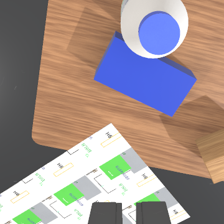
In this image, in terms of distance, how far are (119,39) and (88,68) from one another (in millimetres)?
64

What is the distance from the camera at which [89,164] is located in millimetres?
418

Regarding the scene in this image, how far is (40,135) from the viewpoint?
0.399 metres

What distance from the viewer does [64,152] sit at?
0.411 meters

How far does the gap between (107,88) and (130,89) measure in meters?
0.044

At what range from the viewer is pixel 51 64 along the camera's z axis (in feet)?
1.162

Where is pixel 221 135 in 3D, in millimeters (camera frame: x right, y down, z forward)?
(142, 30, 376)

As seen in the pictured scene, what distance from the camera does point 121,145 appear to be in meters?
0.403

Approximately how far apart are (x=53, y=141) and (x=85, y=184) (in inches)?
3.37

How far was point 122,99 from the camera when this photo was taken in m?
0.372

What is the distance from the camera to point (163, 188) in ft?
1.425

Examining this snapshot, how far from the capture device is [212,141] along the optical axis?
0.374m

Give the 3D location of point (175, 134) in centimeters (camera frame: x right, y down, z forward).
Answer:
(8.6, 3.1, 39.3)

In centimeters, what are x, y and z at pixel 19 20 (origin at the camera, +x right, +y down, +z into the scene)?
(-10.3, -10.2, 33.3)

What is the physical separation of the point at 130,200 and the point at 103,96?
6.91 inches

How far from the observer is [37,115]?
0.385 meters

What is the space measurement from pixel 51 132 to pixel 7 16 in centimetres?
15.3
